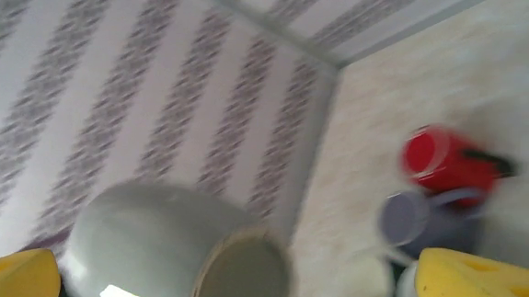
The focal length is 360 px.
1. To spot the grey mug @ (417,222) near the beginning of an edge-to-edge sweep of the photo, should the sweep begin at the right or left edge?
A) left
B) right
B)
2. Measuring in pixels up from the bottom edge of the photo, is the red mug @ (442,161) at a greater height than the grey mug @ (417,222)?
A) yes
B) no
A)
